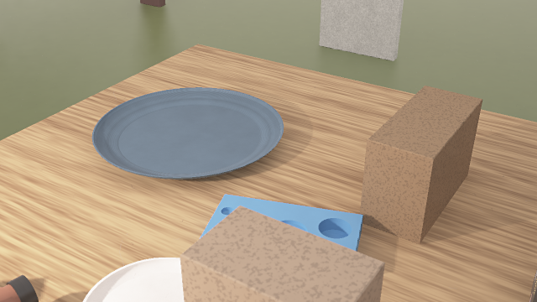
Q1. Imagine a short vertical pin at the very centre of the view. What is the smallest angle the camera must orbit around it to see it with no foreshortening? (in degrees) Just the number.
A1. 30

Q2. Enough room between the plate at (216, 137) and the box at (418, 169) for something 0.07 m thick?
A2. Yes.

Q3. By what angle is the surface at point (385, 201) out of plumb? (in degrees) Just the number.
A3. 0

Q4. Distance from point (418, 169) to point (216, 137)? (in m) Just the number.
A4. 0.30

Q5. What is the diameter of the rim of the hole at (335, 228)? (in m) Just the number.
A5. 0.03

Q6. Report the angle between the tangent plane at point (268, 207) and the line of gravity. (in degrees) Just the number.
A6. 90

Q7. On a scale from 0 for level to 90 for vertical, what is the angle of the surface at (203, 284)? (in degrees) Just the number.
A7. 90

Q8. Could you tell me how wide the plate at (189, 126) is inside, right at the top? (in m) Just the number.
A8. 0.24

